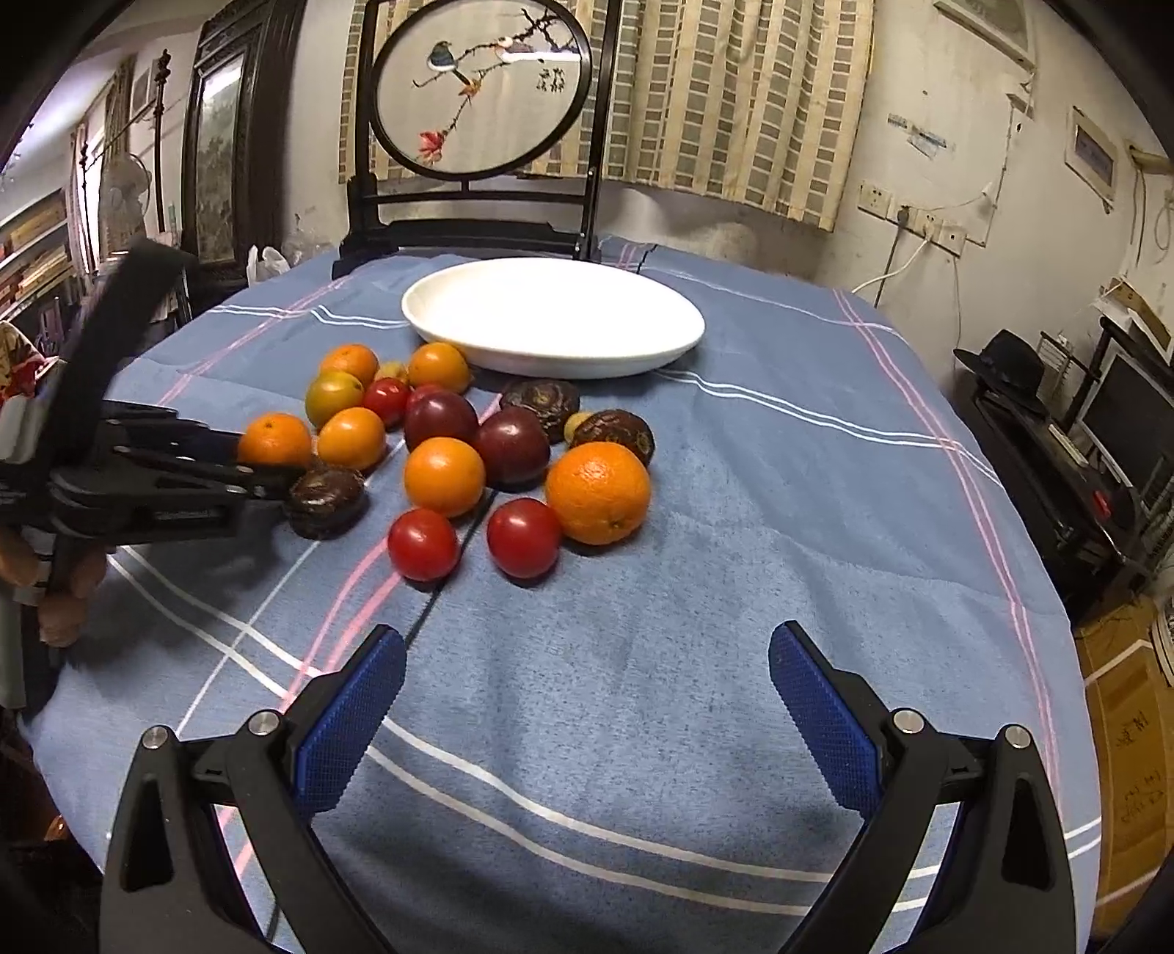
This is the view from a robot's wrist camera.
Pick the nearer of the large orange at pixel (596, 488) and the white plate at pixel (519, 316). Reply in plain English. The large orange at pixel (596, 488) and the white plate at pixel (519, 316) differ in depth, and the closer of them is the large orange.
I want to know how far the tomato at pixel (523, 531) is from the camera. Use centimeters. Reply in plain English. From where the picture was taken, the tomato at pixel (523, 531) is about 17.5 centimeters away.
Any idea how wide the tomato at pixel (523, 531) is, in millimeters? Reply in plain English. The real width of the tomato at pixel (523, 531) is roughly 30 millimeters.
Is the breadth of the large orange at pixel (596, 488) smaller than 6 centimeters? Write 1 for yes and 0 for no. 1
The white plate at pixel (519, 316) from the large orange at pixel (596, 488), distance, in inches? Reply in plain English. A string stretched from the white plate at pixel (519, 316) to the large orange at pixel (596, 488) would measure 10.4 inches.
